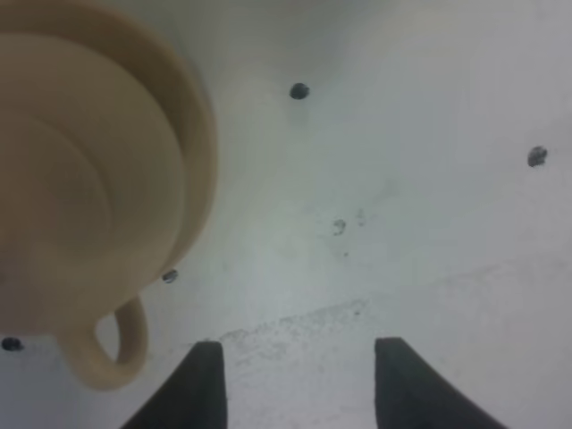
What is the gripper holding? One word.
Nothing

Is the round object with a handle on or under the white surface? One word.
On

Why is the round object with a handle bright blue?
It isn't bright blue; it is beige or tan.

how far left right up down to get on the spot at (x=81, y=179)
56 millimeters left, 31 millimeters up

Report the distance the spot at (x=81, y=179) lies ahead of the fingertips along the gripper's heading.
30 millimeters

